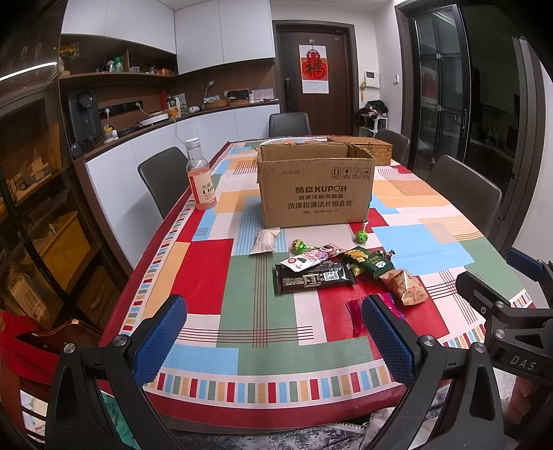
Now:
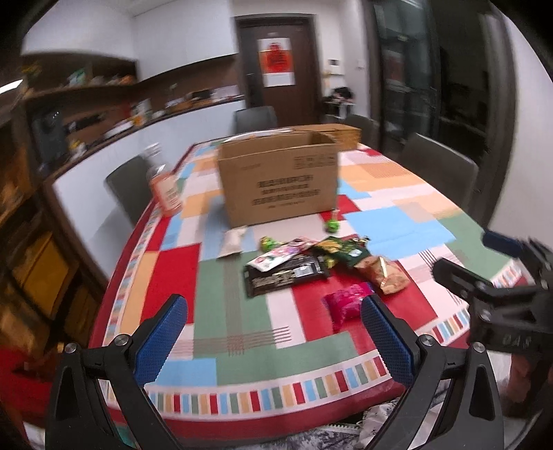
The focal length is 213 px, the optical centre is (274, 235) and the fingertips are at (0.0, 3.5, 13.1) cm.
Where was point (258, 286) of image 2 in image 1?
[287, 285]
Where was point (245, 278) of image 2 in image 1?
[275, 276]
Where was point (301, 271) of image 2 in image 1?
[329, 276]
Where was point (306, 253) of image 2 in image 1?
[334, 260]
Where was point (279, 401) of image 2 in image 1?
[295, 395]
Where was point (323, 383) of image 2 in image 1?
[338, 382]
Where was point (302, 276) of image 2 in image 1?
[330, 281]
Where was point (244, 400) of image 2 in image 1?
[261, 391]
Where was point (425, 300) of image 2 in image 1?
[440, 316]
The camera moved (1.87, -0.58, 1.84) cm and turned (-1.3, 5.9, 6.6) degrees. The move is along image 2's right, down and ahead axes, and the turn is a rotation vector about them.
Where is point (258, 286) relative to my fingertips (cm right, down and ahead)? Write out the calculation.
In image 1: (287, 285)
Lens distortion: too large to triangulate
Depth ≈ 29.9 cm
Right of the camera = (x − centre x) × depth ÷ focal length = (258 − 274) × 29.9 ÷ 213 = -2.2 cm
Down from the camera = (y − centre y) × depth ÷ focal length = (286 − 235) × 29.9 ÷ 213 = 7.2 cm
Offset = (right, down, depth) − fingertips = (-2.2, 7.2, 29.9) − (0.0, 3.5, 13.1) = (-2.2, 3.7, 16.8) cm
Between the fingers? no
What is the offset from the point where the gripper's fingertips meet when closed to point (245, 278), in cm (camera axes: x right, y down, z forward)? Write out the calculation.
In image 1: (275, 276)
Lens distortion: small
With the camera's turn undone = (275, 276) rotated by (1.3, -5.9, -6.6) degrees = (258, 272)
Shift in x = 258 − 245 = 13 px
Pixels from centre = 258 − 274 = -16 px
Depth = (focal length × move right − pixels from centre × move ahead) ÷ shift = (213 × 1.87 − (-16) × 1.84) ÷ 13 = (398.31 − (-29.44)) ÷ 13 = 427.75 ÷ 13 = 32.9 cm
Right of the camera = (x − centre x) × depth ÷ focal length = (245 − 274) × 32.9 ÷ 213 = -4.5 cm
Down from the camera = (y − centre y) × depth ÷ focal length = (278 − 235) × 32.9 ÷ 213 = 6.6 cm
Offset = (right, down, depth) − fingertips = (-4.5, 6.6, 32.9) − (0.0, 3.5, 13.1) = (-4.5, 3.1, 19.8) cm
Between the fingers? no
